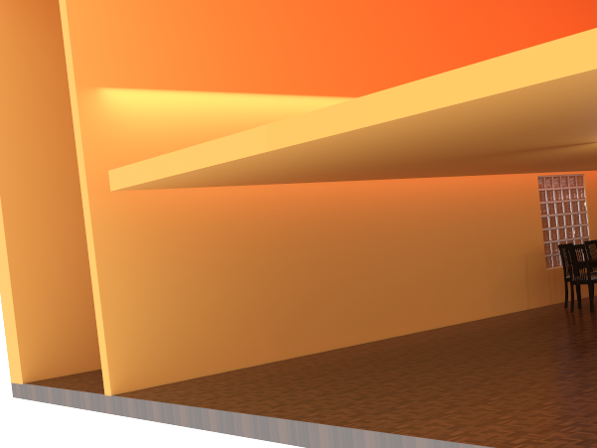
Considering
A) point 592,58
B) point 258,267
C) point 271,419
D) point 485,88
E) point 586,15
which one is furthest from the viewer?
point 586,15

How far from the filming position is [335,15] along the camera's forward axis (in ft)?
31.4

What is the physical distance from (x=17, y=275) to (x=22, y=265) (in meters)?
0.12

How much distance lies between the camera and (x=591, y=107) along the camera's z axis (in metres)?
5.02

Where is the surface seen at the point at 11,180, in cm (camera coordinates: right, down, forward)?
(-296, -44, 930)

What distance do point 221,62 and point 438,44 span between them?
10.3 ft

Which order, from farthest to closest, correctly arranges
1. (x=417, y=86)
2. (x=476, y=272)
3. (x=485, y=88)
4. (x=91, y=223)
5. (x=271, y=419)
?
(x=476, y=272) > (x=91, y=223) > (x=271, y=419) > (x=417, y=86) > (x=485, y=88)

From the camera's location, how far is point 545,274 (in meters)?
11.5

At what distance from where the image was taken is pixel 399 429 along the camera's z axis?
495cm

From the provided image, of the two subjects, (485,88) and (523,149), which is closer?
(485,88)

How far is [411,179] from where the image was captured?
397 inches

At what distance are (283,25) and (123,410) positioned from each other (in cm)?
418

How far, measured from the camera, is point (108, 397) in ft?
25.0

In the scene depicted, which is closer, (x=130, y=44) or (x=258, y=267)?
(x=130, y=44)

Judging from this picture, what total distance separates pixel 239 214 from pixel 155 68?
1.56 meters

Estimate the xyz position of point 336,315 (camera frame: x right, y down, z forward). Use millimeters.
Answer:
(397, 961, 9215)

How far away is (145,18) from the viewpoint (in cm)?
814

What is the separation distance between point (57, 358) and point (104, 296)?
7.04 feet

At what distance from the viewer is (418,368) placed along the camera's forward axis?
7213 millimetres

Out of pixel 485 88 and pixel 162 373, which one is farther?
pixel 162 373

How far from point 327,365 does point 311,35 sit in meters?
3.51

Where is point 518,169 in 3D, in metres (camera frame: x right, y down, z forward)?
(2.45, -0.61, 9.79)

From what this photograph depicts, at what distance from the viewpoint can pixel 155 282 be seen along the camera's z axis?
7950 mm
